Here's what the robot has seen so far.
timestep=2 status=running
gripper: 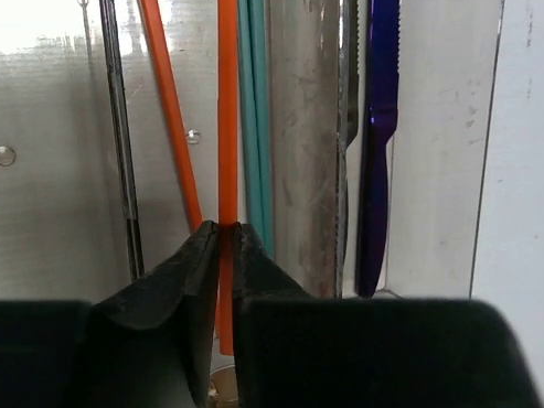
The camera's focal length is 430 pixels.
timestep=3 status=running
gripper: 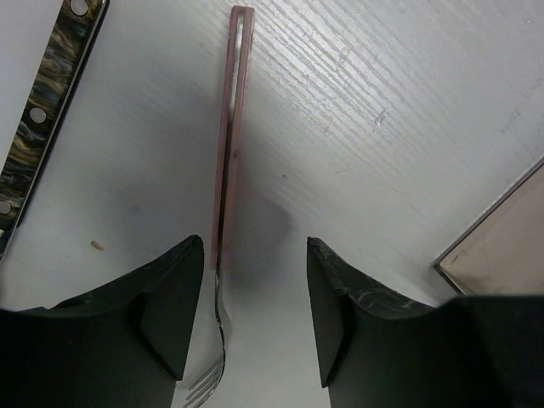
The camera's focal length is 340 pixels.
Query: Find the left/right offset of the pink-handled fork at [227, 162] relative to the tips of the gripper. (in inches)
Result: left 0.5 in
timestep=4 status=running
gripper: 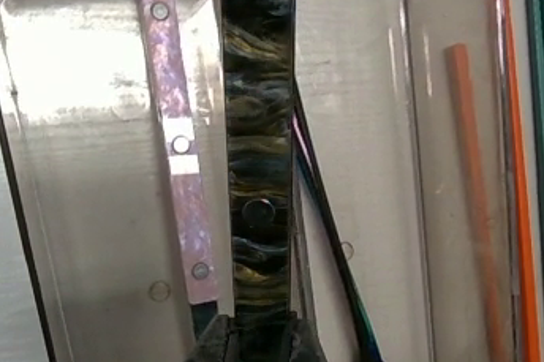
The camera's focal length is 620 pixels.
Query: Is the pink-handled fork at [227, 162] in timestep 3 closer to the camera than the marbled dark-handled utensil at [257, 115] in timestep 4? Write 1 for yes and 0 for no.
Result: 0
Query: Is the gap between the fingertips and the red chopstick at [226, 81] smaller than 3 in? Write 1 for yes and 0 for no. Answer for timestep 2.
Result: 1
